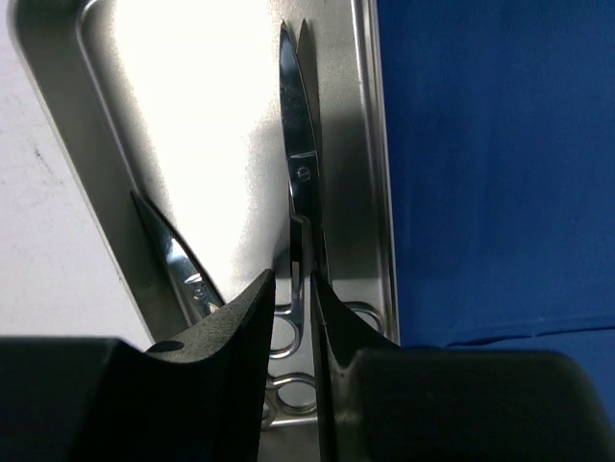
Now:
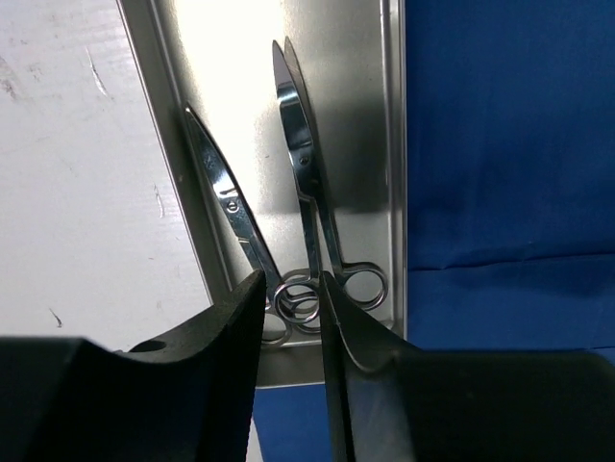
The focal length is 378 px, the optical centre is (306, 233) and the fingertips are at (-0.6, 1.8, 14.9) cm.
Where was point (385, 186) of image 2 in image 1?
[375, 250]
